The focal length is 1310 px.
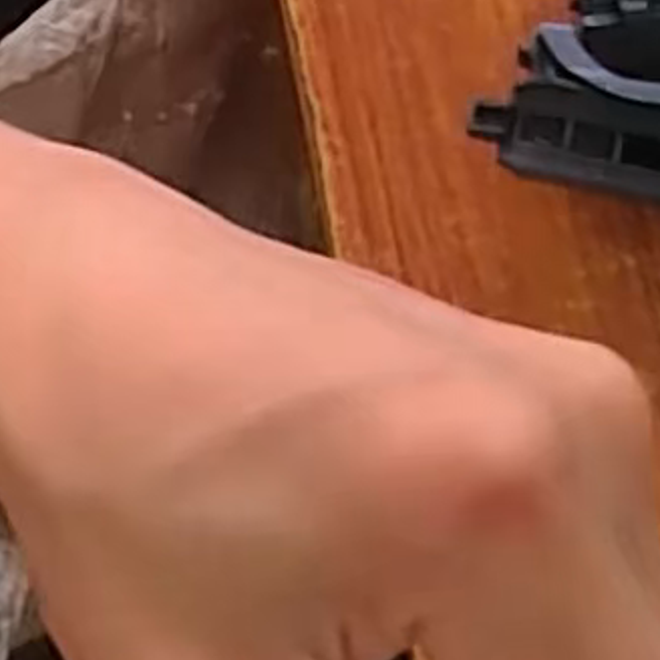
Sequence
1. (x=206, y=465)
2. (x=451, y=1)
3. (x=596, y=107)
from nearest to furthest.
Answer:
1. (x=206, y=465)
2. (x=596, y=107)
3. (x=451, y=1)

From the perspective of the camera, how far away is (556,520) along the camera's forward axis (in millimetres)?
128

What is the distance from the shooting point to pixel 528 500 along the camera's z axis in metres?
0.127

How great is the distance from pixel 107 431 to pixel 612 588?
5.6 cm

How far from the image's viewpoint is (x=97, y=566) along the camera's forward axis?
0.146 meters

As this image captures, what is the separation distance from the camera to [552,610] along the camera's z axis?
0.129 m

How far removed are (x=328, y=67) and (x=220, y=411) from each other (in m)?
0.127

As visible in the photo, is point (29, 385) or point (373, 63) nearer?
point (29, 385)

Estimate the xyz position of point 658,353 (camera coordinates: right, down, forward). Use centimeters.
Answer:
(5.8, 0.4, 23.0)

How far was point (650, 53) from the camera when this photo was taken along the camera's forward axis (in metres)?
0.224

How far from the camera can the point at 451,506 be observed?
0.128m

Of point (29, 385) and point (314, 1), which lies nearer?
point (29, 385)

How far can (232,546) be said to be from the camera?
0.452 ft

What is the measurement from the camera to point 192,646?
14.1cm

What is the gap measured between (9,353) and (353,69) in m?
0.117

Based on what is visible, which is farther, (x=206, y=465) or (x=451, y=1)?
(x=451, y=1)

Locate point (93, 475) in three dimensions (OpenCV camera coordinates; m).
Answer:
(-0.025, 0.016, 0.145)

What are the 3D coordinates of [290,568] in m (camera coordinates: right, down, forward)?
(-0.004, 0.024, 0.137)

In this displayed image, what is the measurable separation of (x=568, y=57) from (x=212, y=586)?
0.413ft

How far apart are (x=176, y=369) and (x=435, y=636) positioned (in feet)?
0.130

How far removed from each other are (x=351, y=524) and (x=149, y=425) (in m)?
0.026

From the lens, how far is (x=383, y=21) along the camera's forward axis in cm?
24.9

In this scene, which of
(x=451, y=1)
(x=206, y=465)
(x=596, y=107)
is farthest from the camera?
(x=451, y=1)
